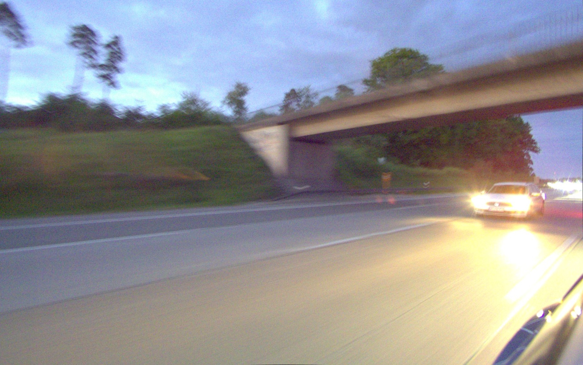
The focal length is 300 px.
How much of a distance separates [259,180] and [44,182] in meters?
12.1

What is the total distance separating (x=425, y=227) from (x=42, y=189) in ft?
56.1

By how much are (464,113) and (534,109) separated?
3.20 meters

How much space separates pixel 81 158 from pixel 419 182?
39199 millimetres

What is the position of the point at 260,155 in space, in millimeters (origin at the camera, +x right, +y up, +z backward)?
(-2295, 1945, -25563)

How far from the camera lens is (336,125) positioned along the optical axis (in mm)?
20979

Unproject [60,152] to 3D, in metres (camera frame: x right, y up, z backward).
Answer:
(-13.32, 1.51, -17.67)

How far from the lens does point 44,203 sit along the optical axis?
14.1 metres

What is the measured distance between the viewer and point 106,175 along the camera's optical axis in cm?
1695

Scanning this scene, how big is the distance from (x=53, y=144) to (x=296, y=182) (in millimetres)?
16623

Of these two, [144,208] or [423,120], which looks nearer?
[144,208]

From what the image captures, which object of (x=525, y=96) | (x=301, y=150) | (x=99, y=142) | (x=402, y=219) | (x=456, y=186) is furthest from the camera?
(x=456, y=186)

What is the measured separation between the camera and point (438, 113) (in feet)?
52.9

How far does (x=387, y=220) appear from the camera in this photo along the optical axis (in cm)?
1127

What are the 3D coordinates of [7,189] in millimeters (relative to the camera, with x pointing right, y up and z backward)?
(-12698, -448, -13682)

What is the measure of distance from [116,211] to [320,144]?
676 inches

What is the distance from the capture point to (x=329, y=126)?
21526 millimetres

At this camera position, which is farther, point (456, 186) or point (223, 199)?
point (456, 186)

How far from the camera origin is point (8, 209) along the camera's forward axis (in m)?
12.6

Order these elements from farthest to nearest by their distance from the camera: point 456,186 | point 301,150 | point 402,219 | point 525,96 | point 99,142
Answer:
point 456,186
point 301,150
point 99,142
point 525,96
point 402,219

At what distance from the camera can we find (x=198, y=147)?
913 inches

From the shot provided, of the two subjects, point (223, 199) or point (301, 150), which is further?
point (301, 150)

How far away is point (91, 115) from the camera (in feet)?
136
